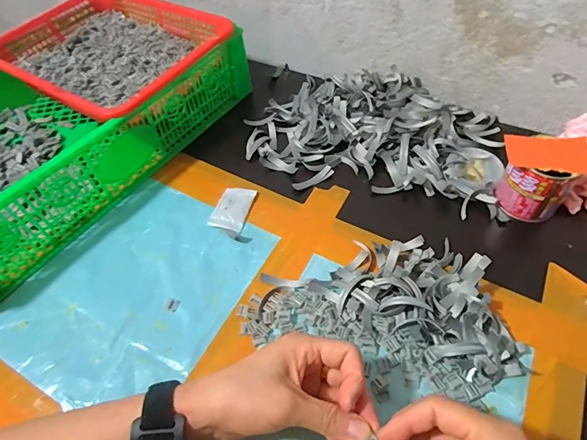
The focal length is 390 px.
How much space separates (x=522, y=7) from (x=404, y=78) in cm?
14.8

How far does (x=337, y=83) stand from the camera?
59.5cm

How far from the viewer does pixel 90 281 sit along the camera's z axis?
0.417 meters

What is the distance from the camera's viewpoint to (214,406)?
0.871ft

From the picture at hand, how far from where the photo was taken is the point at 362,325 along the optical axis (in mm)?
365

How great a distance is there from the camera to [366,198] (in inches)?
18.77

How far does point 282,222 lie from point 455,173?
0.706 ft

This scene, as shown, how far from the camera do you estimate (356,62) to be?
59.0cm

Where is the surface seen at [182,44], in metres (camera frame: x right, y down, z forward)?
(-0.164, -0.260, 0.577)

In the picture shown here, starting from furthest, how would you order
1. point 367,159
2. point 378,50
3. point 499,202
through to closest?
point 378,50, point 367,159, point 499,202

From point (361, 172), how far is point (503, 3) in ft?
0.811

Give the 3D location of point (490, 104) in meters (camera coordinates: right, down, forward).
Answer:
(0.272, -0.160, 0.538)

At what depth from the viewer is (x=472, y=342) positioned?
33.7 cm

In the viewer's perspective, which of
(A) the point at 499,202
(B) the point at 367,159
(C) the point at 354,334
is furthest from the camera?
(B) the point at 367,159

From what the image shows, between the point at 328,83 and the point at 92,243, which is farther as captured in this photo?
the point at 328,83

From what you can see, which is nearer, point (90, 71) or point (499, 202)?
point (499, 202)

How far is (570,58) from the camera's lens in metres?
0.449

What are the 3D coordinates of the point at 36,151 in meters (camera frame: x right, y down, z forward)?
(-0.344, -0.092, 0.520)

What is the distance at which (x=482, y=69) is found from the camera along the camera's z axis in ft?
1.677

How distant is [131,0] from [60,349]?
21.06 inches

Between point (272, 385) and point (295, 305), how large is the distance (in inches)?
4.73

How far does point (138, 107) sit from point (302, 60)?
11.74 inches
